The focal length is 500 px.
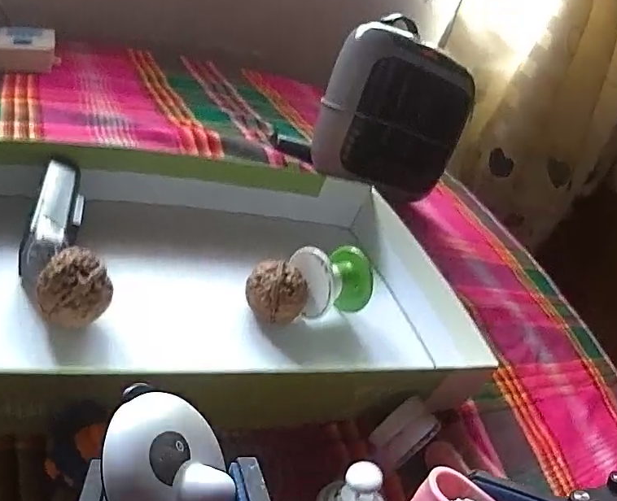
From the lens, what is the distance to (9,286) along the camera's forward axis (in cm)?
18.0

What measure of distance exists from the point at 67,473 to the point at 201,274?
0.128 metres

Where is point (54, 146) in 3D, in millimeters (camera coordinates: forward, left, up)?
(222, 121, 56)

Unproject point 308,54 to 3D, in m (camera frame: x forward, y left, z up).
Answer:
(0.684, -0.014, 0.281)

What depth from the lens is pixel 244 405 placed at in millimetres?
166

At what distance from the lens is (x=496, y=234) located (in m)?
0.499

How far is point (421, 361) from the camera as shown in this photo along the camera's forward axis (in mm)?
262

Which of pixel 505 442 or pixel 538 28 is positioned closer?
pixel 505 442

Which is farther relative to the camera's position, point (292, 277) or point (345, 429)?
point (292, 277)

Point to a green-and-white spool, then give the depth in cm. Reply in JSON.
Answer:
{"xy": [340, 280], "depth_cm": 24.3}

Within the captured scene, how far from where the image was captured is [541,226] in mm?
946

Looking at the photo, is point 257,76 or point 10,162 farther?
point 257,76

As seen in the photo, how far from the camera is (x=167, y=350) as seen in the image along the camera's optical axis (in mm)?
192

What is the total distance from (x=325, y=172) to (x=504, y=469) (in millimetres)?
250

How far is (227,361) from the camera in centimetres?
20.2

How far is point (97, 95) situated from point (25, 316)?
263 millimetres

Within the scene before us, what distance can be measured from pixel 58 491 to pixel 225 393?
6.3cm

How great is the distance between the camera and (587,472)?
26.5cm

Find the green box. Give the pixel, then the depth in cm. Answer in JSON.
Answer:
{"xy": [206, 376], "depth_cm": 14.8}
